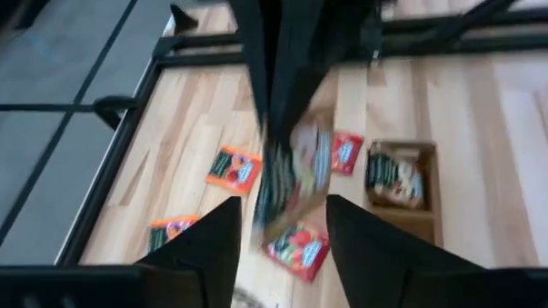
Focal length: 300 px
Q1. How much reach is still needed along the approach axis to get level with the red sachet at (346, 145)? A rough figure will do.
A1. Roughly 12 in.

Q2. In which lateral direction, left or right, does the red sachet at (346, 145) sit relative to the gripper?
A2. Right.

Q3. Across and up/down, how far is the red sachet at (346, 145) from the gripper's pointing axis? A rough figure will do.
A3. 4 in right; 3 in down.

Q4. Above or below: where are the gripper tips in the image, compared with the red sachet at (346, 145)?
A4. Below.

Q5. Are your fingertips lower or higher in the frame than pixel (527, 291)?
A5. Higher.

